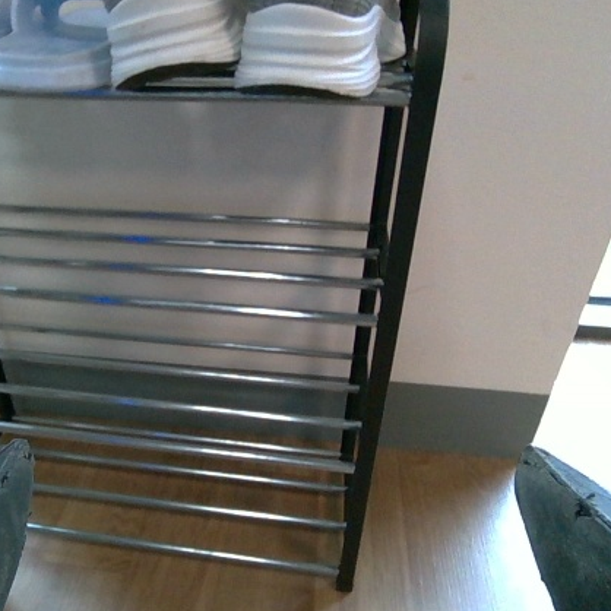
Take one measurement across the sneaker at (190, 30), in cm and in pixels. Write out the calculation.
Real size: about 8.9 cm
Edge pixels: (108, 30), (241, 30)
Size in the image = 241 - 108 = 133 px
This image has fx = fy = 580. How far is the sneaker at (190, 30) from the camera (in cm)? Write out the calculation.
Distance from the camera = focal length * real size / size in the image = 580 * 8.9 / 133 = 38.8 cm
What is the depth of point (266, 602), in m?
0.654
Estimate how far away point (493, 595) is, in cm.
65.5
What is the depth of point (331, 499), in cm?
77.1
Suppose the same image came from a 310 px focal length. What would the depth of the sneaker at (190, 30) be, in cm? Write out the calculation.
Distance from the camera = focal length * real size / size in the image = 310 * 8.9 / 133 = 20.7 cm
